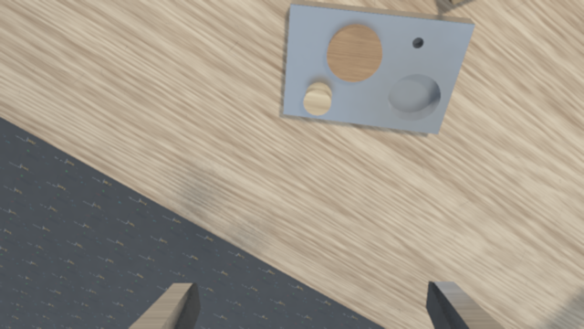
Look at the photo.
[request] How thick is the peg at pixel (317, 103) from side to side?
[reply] 3 cm
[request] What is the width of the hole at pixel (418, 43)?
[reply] 1 cm
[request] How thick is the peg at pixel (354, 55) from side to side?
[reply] 5 cm
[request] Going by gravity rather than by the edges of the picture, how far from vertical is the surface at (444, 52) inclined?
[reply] 90°
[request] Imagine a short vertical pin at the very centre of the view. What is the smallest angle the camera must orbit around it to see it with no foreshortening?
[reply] 55°
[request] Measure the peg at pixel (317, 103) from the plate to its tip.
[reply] 2 cm
